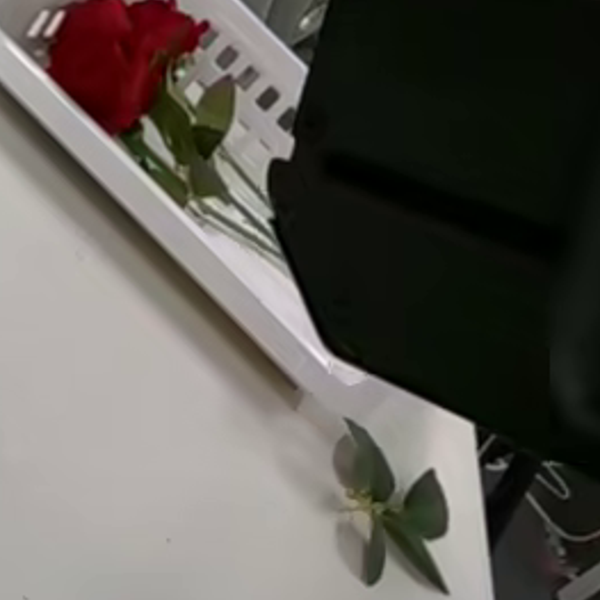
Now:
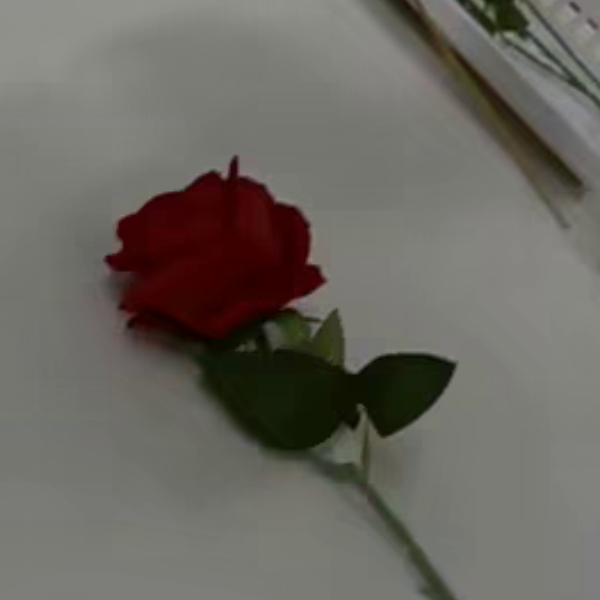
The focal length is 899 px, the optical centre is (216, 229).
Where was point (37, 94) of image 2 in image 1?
out of view
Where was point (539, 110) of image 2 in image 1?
[241, 299]
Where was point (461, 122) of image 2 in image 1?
[143, 319]
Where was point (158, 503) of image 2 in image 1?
out of view
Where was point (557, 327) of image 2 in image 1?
out of view
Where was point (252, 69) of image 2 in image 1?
out of view
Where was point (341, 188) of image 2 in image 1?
out of view
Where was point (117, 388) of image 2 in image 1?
out of view
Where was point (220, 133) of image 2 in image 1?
out of view
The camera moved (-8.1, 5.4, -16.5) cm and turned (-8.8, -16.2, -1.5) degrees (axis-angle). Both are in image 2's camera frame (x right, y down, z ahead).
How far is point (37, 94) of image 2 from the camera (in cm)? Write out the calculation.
In image 1: out of view, so can't triangulate
Estimated depth ≈ 42.4 cm
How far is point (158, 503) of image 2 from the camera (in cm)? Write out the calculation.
In image 1: out of view, so can't triangulate
Estimated depth ≈ 32.6 cm
